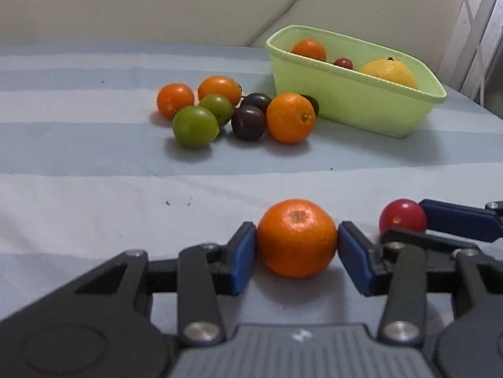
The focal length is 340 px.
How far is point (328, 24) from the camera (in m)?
0.526
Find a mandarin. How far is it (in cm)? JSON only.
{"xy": [296, 238], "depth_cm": 13.8}
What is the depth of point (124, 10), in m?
0.386
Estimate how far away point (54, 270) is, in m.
0.117
